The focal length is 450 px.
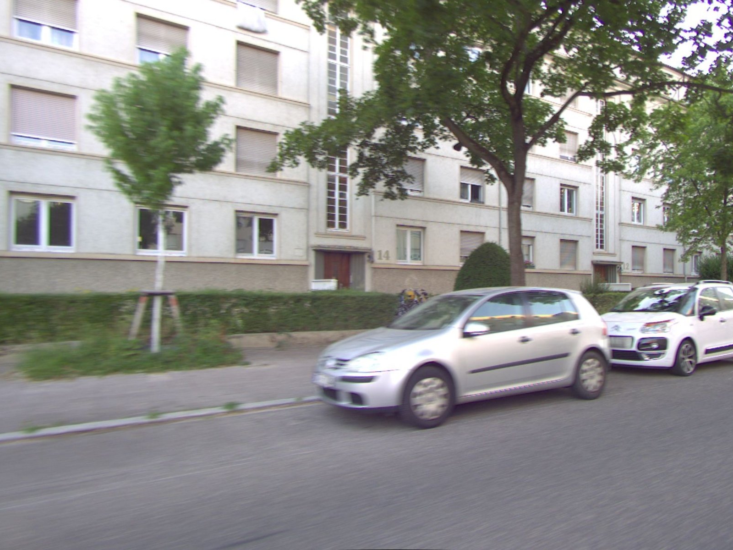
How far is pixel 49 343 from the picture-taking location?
765cm

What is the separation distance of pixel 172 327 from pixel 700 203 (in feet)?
64.7

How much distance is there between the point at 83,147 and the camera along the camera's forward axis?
14.8 metres

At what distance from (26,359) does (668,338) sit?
1045 cm

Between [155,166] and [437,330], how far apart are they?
5929 mm

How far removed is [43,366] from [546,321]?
7.45 meters

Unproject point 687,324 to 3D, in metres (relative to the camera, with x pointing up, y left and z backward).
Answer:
(-0.84, -5.67, -7.59)

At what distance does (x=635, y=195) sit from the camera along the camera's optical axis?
1122 inches

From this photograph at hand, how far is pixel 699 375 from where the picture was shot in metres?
6.94

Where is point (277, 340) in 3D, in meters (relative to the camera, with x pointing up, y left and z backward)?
(-1.40, 1.96, -10.18)

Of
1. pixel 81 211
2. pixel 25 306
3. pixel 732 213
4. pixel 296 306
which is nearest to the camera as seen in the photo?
pixel 25 306

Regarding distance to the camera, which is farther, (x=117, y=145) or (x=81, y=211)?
(x=81, y=211)

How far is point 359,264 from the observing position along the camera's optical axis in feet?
63.1

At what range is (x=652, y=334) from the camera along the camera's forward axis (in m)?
7.39

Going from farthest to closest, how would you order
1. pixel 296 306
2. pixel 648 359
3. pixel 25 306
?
pixel 296 306 > pixel 25 306 > pixel 648 359

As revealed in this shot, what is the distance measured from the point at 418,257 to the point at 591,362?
14994 mm

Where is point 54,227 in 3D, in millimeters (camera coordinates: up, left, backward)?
(1854, 12552, -19165)

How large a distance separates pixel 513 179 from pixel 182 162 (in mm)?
8017

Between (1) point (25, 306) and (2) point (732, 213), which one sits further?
(2) point (732, 213)

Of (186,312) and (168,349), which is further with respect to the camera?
(186,312)

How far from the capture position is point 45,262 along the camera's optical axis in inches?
563

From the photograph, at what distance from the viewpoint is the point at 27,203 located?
57.4 feet

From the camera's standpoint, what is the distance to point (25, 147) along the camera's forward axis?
1413 centimetres
